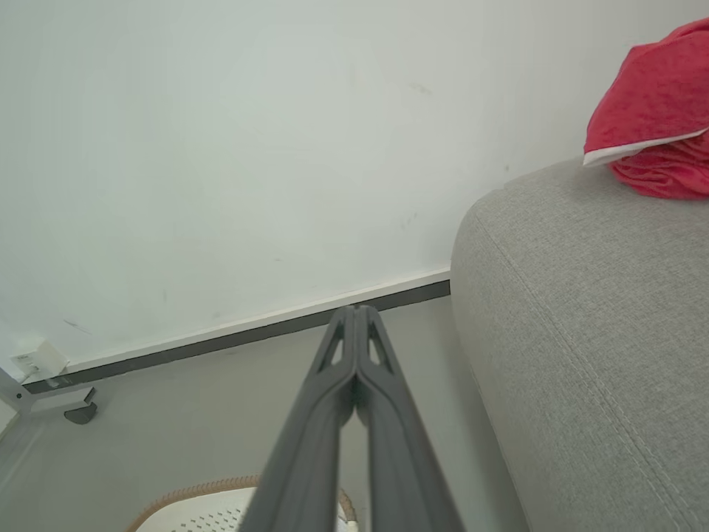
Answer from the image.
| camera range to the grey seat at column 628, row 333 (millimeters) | 219 |
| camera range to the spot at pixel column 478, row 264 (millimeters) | 384 |
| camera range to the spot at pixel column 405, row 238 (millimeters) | 755 |
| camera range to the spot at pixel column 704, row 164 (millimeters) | 258 |
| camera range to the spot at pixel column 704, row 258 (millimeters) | 227 |
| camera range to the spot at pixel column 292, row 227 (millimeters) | 741 |
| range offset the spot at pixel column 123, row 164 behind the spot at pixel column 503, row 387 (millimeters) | 365 |
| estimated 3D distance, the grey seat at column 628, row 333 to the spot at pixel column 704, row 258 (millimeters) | 76 |
